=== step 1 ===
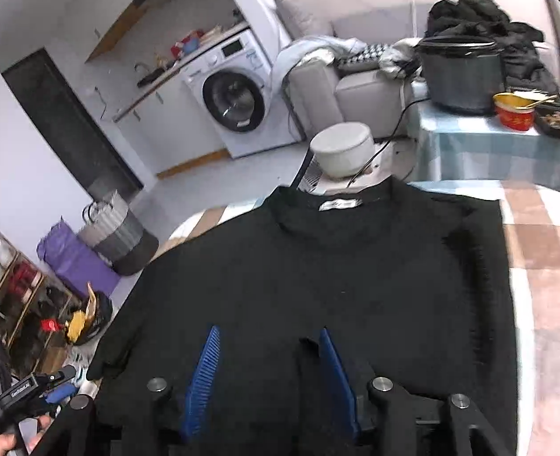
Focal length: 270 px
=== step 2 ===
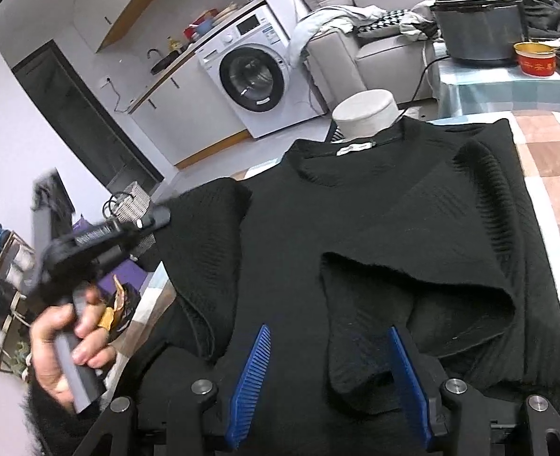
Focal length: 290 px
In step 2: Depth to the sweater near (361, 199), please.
30.4 centimetres
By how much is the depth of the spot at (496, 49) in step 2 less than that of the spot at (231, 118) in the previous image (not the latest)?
134.5 centimetres
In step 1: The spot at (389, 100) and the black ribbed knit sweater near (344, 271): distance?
129.5 centimetres
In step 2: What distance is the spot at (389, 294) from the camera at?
19.6 centimetres
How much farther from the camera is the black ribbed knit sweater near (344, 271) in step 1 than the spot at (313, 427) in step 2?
13.2 centimetres
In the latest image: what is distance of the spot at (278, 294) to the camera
25.8 centimetres
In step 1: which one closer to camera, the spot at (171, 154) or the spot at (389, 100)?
the spot at (389, 100)
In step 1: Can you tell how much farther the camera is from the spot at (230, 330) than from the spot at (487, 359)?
12.9 centimetres
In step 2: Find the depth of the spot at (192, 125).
249.0 centimetres
